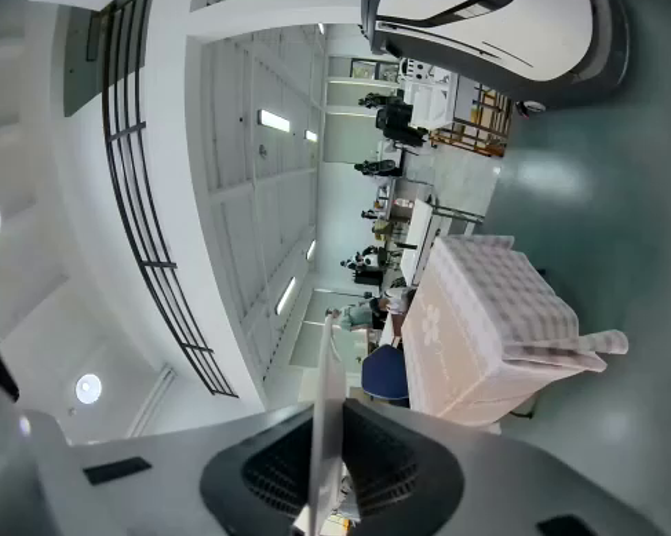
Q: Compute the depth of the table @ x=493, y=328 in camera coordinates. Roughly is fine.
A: Around 39 cm.
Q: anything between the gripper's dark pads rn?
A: A thin pale panel, seen edge-on
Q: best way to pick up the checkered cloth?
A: Pinch a loose edge or corner and lift slowly so the cloth underneath doesn't get dragged along.
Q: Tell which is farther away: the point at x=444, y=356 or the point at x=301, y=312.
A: That's the point at x=301, y=312.
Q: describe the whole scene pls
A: The view is turned sideways and shows a big indoor workspace with a smooth grey-green floor, white walls and strip lights on the ceiling. A cloth-covered table and a blue chair are nearby, with more tables, equipment and at least one person further back. A dark railing runs along an upper level, and part of a white and black machine shows at the edge.
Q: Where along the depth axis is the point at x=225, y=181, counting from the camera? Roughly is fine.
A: I'd estimate 220 cm.
